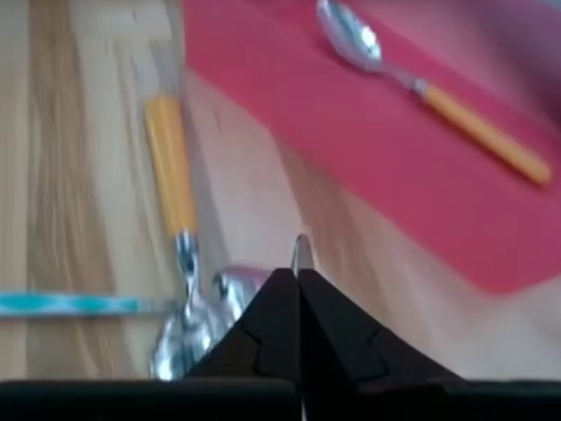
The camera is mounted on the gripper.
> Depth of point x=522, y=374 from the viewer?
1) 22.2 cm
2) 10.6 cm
1
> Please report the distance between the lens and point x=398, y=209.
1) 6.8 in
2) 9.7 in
2
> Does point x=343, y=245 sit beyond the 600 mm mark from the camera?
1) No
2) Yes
1
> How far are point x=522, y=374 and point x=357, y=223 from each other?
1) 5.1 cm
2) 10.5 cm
2
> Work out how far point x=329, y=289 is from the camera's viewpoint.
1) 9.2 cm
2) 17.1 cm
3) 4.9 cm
1
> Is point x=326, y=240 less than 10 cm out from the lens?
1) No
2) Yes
1
